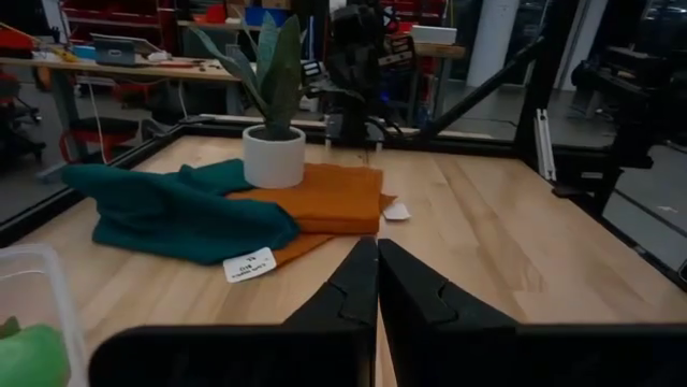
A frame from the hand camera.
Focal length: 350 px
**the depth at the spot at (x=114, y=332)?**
0.280 m, roughly.

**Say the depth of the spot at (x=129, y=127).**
2.833 m or so.

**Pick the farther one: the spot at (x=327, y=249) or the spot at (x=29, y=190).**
Probably the spot at (x=29, y=190).

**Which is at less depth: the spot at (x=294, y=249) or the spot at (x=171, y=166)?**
Pretty sure it's the spot at (x=294, y=249).

